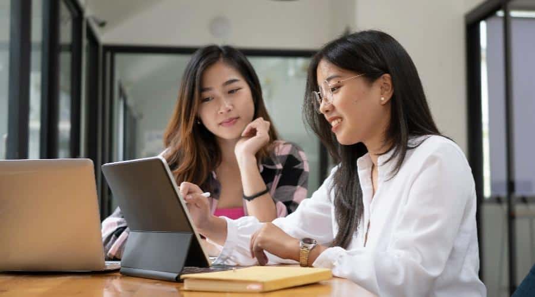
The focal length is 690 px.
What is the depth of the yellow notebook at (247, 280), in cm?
122.9
